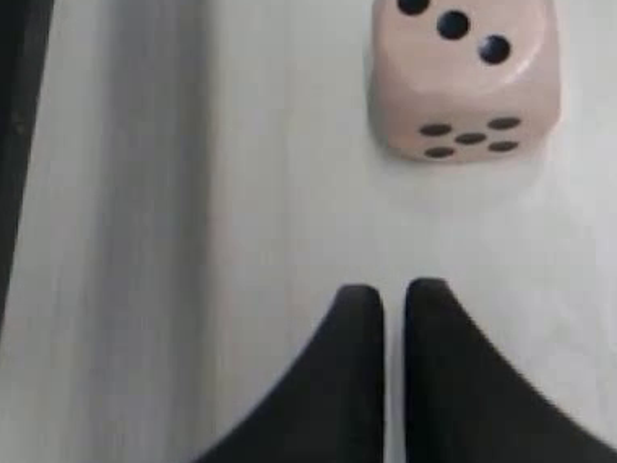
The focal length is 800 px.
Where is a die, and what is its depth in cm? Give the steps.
Position in the image: (465, 23)
Edges: (374, 56), (557, 56)
Apparent size = 557 − 374 = 183 px
Physical size ≈ 3.0 cm
Distance = focal length × physical size ÷ apparent size = 800 × 3.0 ÷ 183 = 13.1 cm
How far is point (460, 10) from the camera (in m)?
0.131
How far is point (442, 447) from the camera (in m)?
0.073
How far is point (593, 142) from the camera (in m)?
0.152
